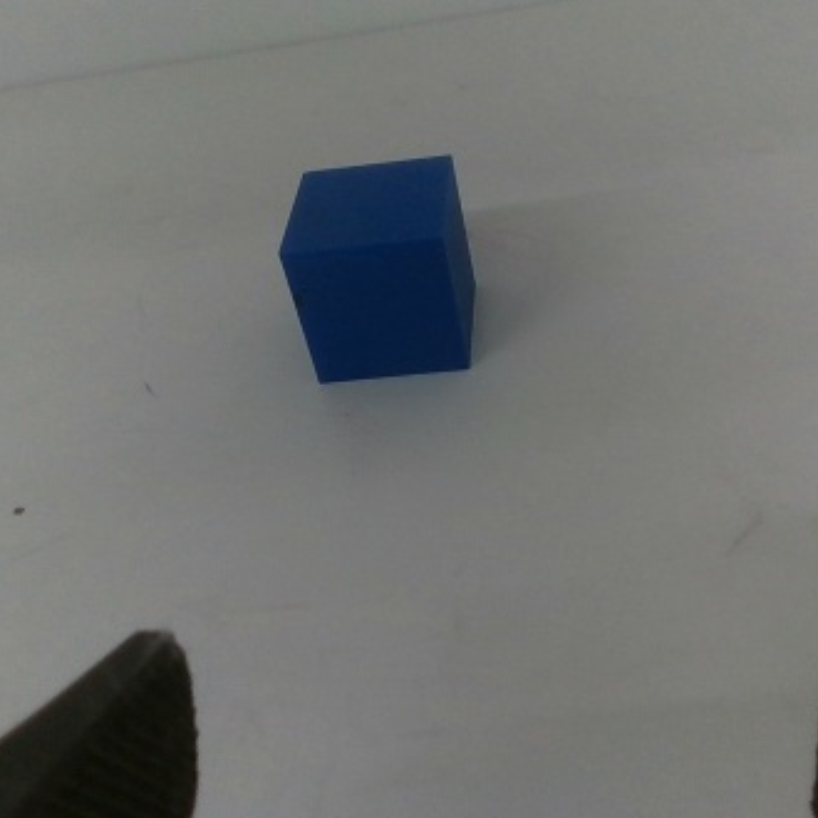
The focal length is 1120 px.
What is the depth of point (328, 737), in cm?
25.9
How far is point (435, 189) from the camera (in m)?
0.352
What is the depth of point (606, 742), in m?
0.245
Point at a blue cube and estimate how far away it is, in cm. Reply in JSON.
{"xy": [375, 251], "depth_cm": 33.2}
